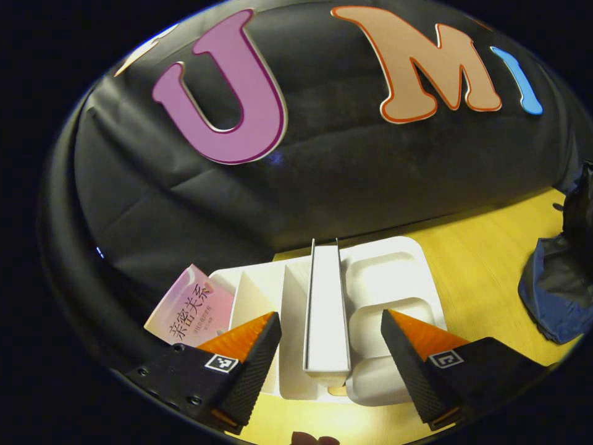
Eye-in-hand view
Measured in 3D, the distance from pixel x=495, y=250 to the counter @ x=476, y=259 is 6.7 centimetres.
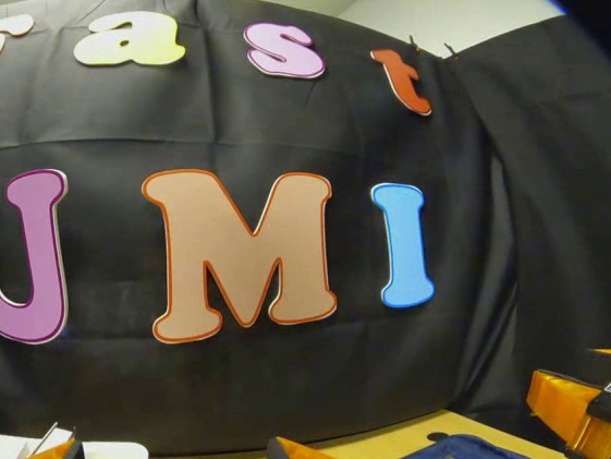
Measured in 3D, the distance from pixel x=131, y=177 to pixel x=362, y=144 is 46.6 centimetres.
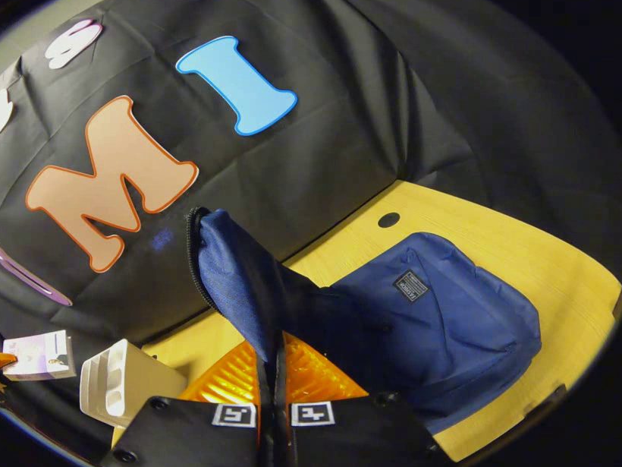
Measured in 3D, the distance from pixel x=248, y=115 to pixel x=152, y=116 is 13.6 centimetres.
